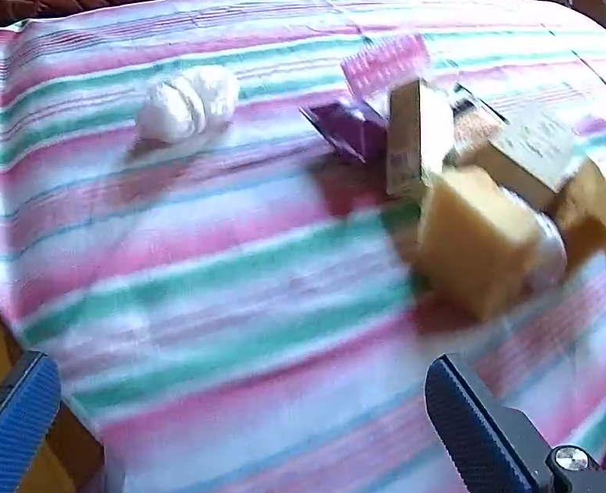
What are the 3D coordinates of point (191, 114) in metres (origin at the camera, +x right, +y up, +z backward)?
(-0.065, 0.078, -0.270)

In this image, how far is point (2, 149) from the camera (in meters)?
0.27

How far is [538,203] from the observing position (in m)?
0.27

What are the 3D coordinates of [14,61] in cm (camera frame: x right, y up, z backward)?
(-23.2, 15.0, -31.6)

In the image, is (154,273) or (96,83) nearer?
(154,273)

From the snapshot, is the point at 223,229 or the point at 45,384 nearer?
the point at 45,384

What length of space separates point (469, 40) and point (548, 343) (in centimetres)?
34.5

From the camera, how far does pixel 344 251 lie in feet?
0.87

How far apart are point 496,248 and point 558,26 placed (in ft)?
1.82

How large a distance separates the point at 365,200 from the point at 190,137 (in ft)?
0.38

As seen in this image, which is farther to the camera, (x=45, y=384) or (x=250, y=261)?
(x=250, y=261)

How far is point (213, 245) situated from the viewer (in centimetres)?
24.9

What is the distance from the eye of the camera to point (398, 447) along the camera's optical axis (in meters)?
0.20

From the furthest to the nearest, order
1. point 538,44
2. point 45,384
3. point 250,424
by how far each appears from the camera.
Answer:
point 538,44 → point 250,424 → point 45,384

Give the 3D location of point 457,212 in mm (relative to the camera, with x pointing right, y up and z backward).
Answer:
(75, 16, -224)

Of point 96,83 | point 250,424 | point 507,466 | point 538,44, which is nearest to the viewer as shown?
point 507,466

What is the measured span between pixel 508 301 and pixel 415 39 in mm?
183

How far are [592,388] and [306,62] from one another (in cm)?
31.7

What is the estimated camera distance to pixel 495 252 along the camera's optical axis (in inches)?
8.59

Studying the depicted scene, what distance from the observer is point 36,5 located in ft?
1.26

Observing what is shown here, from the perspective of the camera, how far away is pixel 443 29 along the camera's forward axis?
0.46 meters

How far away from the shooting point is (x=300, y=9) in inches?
16.62

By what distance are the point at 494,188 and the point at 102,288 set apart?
0.20 meters
